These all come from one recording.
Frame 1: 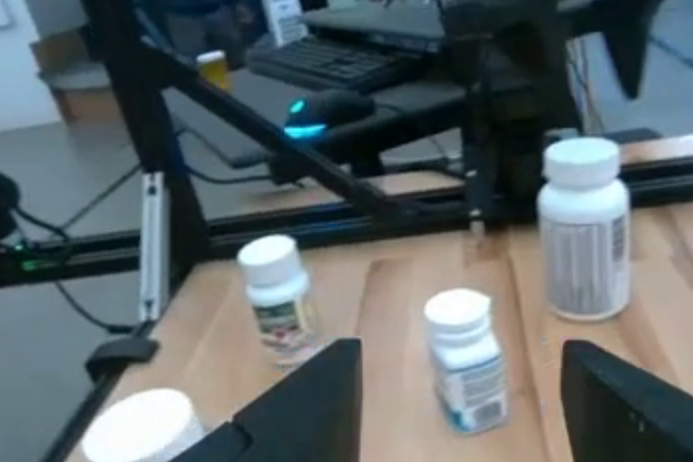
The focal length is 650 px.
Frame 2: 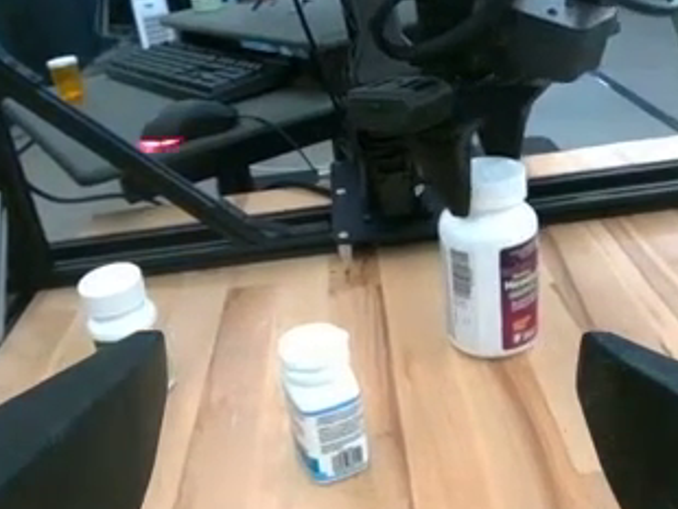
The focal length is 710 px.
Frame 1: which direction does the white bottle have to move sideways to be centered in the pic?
left

